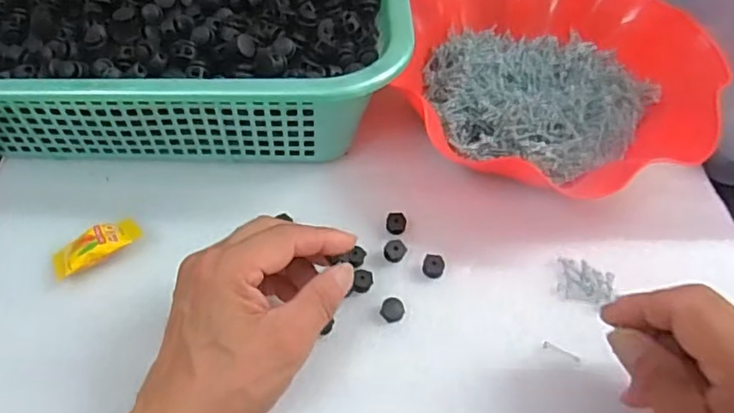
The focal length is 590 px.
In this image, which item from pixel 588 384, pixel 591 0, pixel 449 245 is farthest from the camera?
pixel 591 0

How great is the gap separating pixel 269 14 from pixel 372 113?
0.114 metres

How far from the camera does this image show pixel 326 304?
31.5 centimetres

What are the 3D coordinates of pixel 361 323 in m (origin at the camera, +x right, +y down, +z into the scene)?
(-0.006, 0.070, 0.368)

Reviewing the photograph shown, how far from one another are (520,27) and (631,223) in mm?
193

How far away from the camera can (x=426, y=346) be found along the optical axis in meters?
0.365

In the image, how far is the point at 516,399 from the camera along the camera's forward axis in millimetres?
351

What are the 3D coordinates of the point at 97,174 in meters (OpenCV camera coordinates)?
(-0.203, -0.024, 0.415)

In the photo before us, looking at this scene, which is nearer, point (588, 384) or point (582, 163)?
point (588, 384)

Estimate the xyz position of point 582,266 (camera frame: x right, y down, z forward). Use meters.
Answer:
(0.131, 0.037, 0.405)

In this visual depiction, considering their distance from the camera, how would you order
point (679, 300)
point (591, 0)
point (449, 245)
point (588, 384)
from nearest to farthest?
point (679, 300) < point (588, 384) < point (449, 245) < point (591, 0)

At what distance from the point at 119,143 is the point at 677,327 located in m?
0.348

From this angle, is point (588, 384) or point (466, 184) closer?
point (588, 384)

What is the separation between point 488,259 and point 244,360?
18.9cm

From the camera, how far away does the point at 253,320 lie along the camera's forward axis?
0.289m

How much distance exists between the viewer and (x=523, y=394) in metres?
0.353

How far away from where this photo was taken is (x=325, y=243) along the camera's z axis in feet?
1.049

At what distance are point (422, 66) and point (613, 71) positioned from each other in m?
0.137

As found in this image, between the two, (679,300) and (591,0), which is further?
(591,0)

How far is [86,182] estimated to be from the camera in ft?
1.345

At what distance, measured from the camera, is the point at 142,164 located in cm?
43.0

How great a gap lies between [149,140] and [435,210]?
0.683 feet

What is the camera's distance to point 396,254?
39.3 cm
